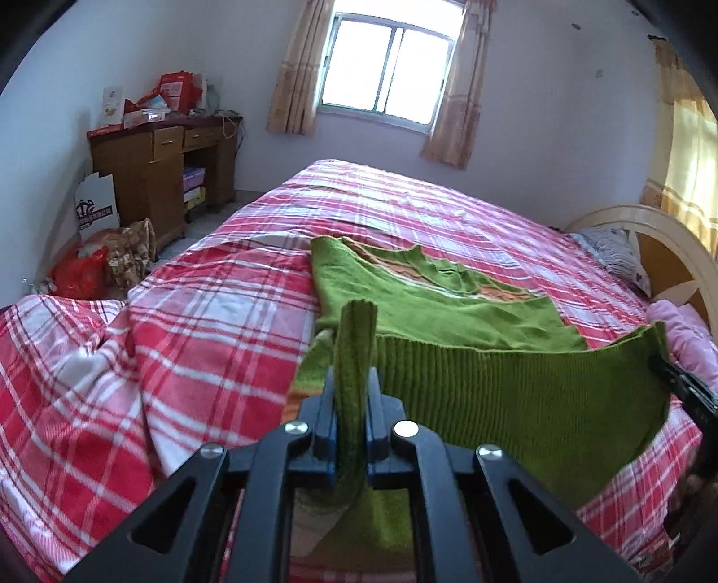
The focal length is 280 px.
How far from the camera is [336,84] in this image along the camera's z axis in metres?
1.686

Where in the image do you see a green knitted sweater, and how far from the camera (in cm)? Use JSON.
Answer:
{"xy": [449, 310], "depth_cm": 31.8}

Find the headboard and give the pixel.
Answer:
(664, 242)

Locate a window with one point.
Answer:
(391, 76)

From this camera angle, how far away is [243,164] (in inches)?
78.70

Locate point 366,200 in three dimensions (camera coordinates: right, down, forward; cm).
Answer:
(4.2, -27.7, 68.8)

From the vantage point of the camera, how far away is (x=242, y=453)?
2.62 inches

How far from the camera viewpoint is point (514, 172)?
1843 mm

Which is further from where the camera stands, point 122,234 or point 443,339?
point 122,234

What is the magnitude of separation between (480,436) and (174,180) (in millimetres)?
1758

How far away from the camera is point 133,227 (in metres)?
1.052

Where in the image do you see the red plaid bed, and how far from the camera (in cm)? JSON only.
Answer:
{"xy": [216, 314], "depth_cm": 24.4}

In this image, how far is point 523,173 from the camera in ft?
6.011

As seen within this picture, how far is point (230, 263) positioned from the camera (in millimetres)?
314

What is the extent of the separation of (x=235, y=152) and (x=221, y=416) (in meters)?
2.328

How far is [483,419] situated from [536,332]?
274 mm

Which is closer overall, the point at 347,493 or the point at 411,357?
the point at 347,493

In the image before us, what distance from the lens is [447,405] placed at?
127 mm

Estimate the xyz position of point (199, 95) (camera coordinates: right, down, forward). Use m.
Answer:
(-1.171, -1.621, 1.413)

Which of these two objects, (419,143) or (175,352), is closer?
(175,352)

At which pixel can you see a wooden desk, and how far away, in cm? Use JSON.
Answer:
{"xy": [153, 171], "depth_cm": 102.9}

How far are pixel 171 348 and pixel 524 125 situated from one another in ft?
8.650
